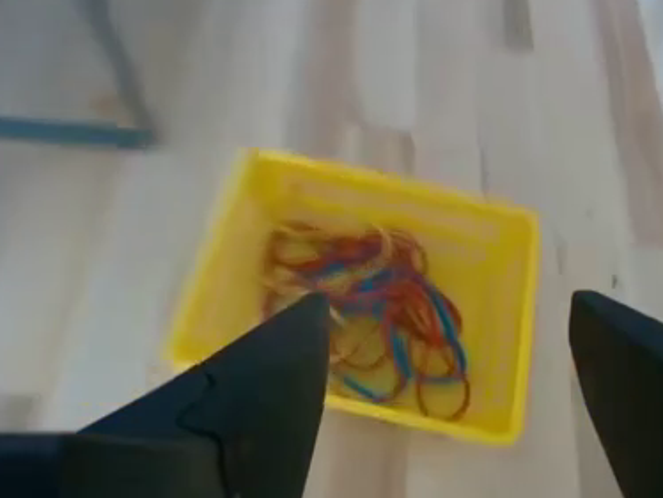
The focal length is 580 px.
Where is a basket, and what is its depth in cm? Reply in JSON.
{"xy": [499, 326], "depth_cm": 29.6}
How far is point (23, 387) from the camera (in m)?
0.28
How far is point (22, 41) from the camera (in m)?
0.37
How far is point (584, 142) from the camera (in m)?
0.38
